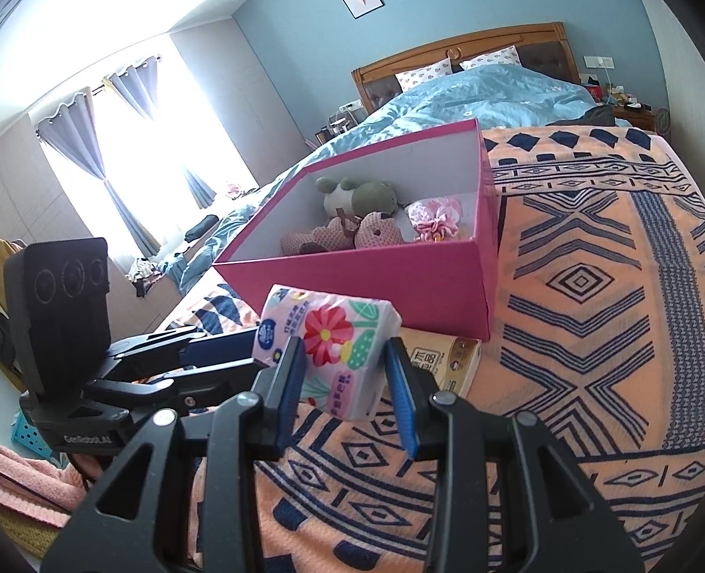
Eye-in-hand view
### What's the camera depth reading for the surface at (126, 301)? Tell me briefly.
Around 158.3 cm.

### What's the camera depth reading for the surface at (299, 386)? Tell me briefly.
Around 10.0 cm.

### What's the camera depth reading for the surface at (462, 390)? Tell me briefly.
Around 17.3 cm.

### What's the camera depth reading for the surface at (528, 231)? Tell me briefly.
Around 26.3 cm.

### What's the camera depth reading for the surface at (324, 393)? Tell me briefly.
Around 11.7 cm.

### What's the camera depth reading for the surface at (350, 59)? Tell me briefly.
Around 182.8 cm.

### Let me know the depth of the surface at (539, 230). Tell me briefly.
About 25.5 cm.

